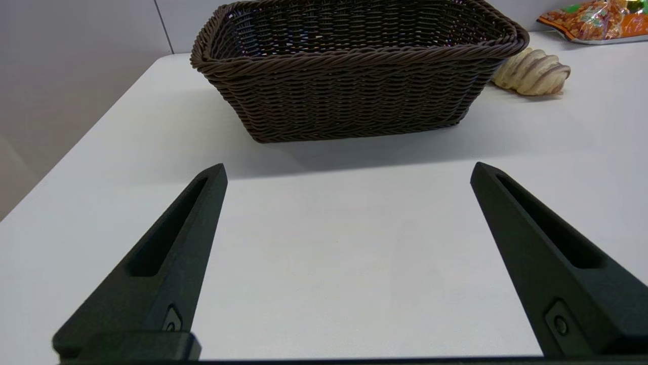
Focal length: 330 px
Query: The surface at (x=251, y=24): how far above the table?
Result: 8.5 cm
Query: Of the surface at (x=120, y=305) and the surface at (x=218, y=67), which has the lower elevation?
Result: the surface at (x=218, y=67)
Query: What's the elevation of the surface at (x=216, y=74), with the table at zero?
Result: 9.4 cm
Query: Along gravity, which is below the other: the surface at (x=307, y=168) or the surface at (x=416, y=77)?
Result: the surface at (x=307, y=168)
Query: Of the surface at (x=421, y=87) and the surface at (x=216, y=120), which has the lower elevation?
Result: the surface at (x=216, y=120)
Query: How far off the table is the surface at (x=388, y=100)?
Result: 4.9 cm
